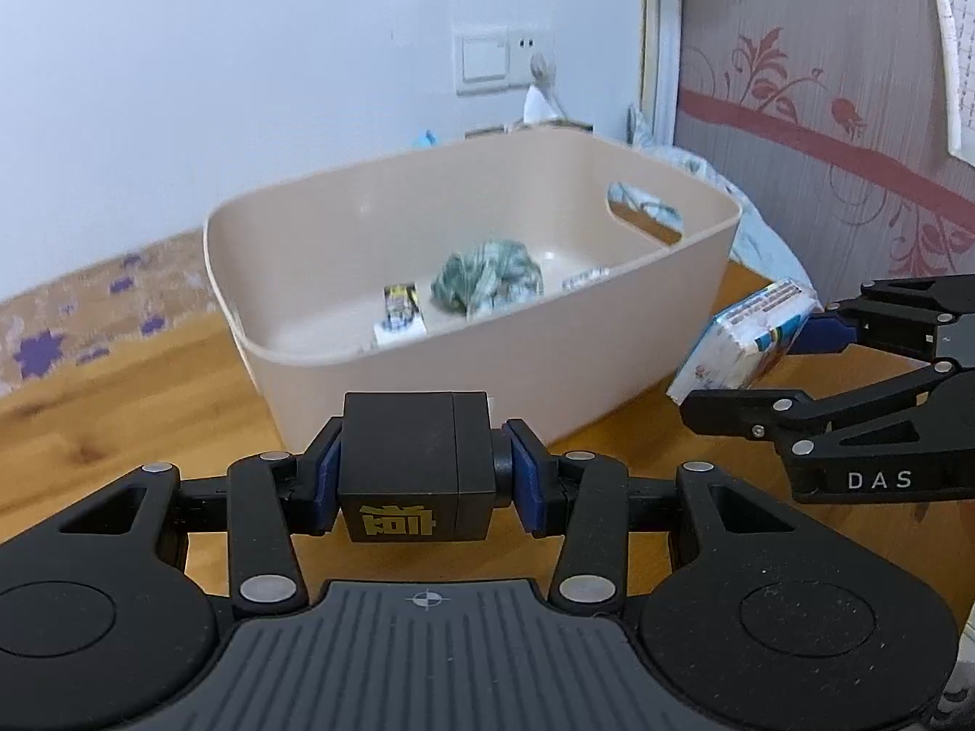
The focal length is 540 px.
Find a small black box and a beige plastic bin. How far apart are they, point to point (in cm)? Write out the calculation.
Small black box: at (415, 477), depth: about 12.1 cm
Beige plastic bin: at (303, 257), depth: about 37.8 cm
Difference in the image plane: about 11.3 cm
Depth difference = 37.8 - 12.1 = 25.7 cm
Total distance = sqrt(difference in the image plane^2 + depth difference^2) = sqrt(11.3^2 + 25.7^2) = 28.1 cm
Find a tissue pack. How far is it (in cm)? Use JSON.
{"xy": [746, 339], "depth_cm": 17.5}
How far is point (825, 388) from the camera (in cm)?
31.3
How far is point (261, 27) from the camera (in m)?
0.526
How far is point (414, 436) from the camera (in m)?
0.130
